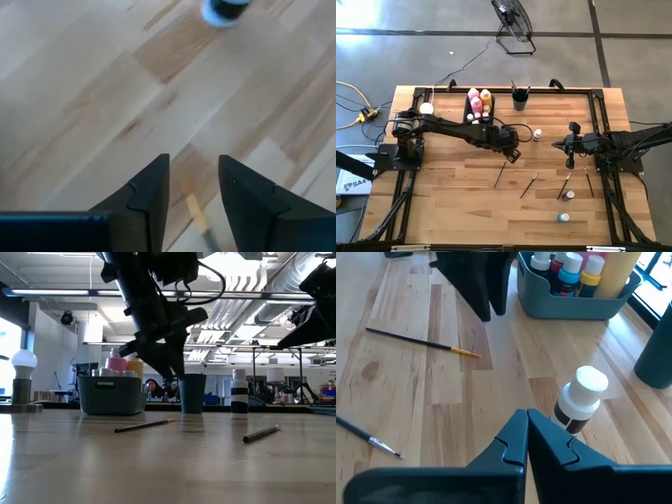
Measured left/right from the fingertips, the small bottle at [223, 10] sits 1.1 inches right.
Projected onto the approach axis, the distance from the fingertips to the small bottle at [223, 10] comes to 4.0 inches.
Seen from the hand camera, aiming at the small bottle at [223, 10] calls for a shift up.
